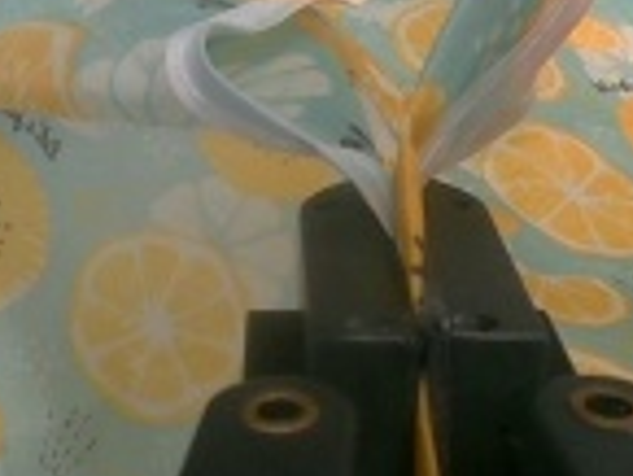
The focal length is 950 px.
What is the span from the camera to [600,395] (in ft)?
0.246

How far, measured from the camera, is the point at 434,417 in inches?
3.20

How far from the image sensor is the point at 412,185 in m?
0.107

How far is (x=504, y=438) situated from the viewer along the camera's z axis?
0.078 metres

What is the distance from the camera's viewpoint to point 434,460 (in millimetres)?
81

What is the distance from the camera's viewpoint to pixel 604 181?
0.278 metres

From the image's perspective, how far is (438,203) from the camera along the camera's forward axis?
0.113 metres

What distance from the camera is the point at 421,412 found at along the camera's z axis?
82 mm

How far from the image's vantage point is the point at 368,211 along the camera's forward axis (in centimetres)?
11.3

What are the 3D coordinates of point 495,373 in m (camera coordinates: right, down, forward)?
(0.015, 0.011, 0.079)
